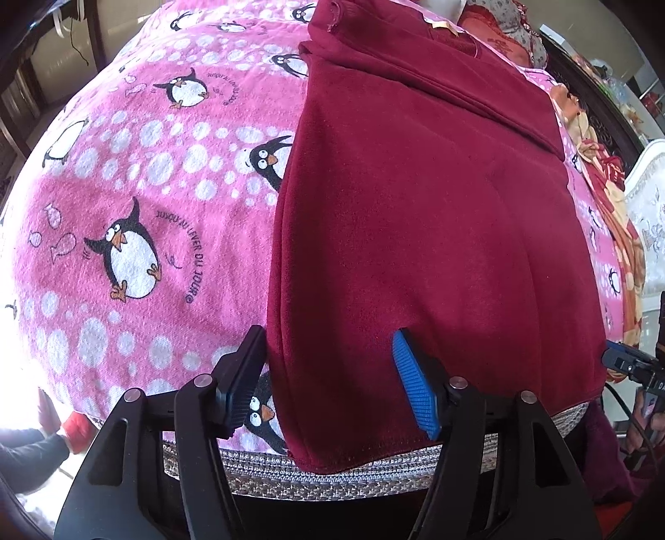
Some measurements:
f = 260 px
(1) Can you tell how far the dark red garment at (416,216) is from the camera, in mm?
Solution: approx. 146 mm
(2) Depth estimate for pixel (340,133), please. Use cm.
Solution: approx. 15.2 cm
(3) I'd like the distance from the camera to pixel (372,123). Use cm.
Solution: approx. 16.1 cm
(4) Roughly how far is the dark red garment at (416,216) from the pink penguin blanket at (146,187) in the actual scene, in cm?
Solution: approx. 16.5 cm
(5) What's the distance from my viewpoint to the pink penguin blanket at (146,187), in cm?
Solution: approx. 11.9 cm
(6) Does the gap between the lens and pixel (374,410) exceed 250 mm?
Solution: no
